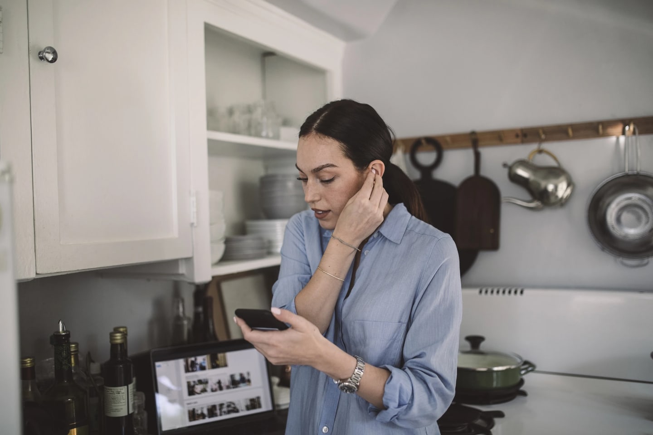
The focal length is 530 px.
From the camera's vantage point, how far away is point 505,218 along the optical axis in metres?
2.04

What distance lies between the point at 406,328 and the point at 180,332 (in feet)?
3.05

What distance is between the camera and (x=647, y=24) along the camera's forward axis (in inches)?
70.6

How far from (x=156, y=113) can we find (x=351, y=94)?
1.18 meters

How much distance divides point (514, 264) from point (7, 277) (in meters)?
1.75

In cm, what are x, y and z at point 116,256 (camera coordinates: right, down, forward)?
(-50, 9, 126)

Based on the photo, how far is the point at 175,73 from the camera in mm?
1443

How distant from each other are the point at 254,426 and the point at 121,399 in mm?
401

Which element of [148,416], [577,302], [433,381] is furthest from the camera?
[577,302]

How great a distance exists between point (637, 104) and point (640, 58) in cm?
16

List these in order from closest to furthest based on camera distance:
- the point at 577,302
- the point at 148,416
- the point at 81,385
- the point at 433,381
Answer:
1. the point at 433,381
2. the point at 81,385
3. the point at 148,416
4. the point at 577,302

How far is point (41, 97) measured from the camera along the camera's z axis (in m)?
1.08

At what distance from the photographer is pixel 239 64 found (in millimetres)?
2084

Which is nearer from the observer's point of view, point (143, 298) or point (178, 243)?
point (178, 243)

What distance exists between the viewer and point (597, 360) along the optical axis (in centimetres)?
179

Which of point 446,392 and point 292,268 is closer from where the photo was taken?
point 446,392

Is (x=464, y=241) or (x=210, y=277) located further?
(x=464, y=241)

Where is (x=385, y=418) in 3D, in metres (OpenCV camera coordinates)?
(0.12, 0.40, 1.05)

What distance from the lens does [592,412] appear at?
1600 millimetres

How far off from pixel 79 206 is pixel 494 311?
1454mm

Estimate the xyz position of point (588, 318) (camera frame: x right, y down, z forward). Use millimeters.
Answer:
(895, 346, 1798)

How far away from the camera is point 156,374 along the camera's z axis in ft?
4.86

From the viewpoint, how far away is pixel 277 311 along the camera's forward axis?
97 cm
